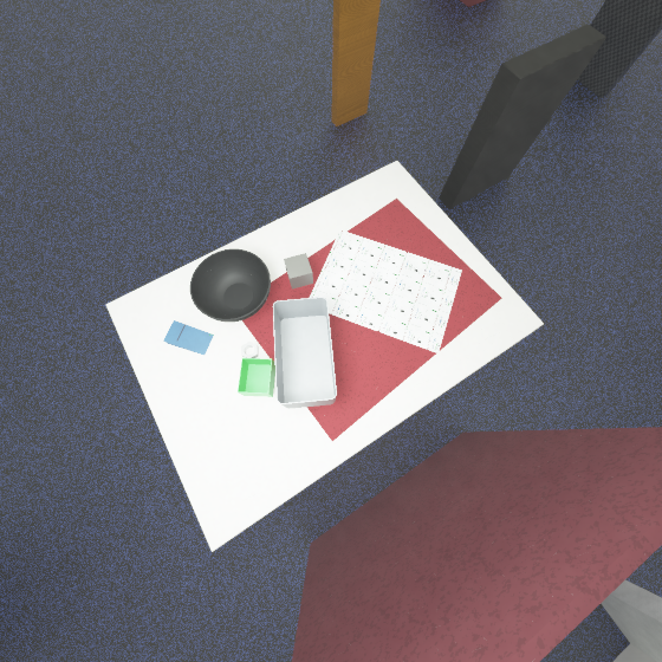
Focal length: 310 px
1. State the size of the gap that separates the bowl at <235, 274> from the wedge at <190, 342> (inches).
1.6 in
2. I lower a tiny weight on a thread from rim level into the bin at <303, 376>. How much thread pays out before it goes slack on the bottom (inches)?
3.5 in
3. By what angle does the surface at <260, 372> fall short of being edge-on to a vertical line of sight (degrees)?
90°
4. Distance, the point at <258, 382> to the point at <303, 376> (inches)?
3.5 in
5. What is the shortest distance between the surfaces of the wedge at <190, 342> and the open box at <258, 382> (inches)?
3.6 in
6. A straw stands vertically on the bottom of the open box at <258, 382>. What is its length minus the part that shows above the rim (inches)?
1.9 in
